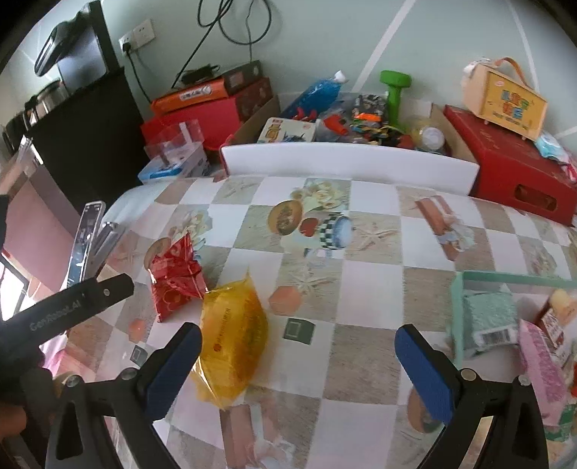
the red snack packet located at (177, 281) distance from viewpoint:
19 cm
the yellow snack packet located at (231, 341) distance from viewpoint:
15 cm
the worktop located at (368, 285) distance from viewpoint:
21 cm
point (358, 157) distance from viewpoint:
31 cm
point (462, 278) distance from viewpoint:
16 cm
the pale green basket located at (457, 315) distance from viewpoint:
15 cm
